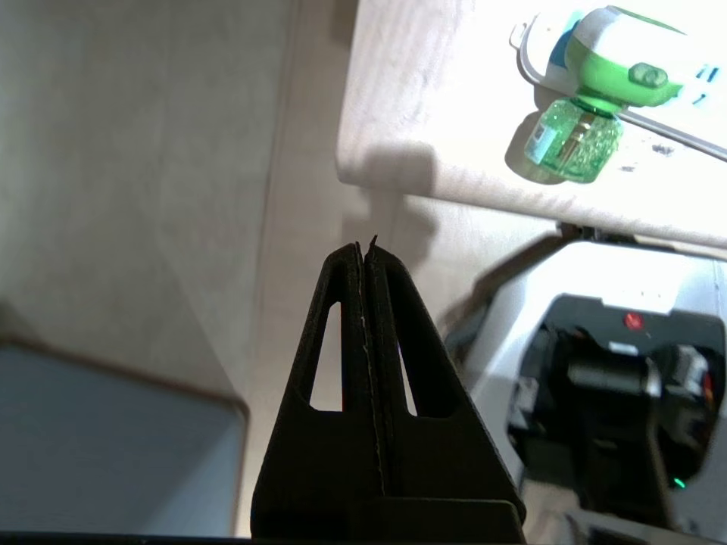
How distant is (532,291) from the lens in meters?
0.90

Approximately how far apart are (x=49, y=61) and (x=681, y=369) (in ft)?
5.25

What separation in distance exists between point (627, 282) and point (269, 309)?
798mm

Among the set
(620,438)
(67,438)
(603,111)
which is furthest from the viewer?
(67,438)

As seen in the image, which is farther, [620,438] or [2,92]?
[2,92]

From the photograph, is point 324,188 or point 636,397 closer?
point 636,397

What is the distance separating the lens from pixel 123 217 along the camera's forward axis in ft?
4.28

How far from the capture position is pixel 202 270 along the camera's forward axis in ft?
4.24

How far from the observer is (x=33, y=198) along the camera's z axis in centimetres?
134.8

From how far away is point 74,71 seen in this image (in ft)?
4.05

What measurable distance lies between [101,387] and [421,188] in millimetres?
1237

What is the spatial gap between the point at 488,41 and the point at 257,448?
127.5cm

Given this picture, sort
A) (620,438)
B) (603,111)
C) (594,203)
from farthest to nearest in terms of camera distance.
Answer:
(620,438)
(594,203)
(603,111)

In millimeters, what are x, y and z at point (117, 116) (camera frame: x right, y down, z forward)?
(-635, -402, 1239)

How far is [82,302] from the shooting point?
139.4 centimetres

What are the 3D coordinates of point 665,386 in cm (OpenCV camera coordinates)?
(55.0, 20.9, 95.9)

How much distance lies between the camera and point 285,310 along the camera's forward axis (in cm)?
127.0

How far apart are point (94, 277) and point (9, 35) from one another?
67.9 centimetres

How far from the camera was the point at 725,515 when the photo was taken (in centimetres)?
90.3

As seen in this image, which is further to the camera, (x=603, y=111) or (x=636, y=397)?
(x=636, y=397)

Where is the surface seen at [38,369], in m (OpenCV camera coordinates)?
(-0.907, 0.270, 1.311)

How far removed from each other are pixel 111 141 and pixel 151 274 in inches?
14.36

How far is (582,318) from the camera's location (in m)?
0.90
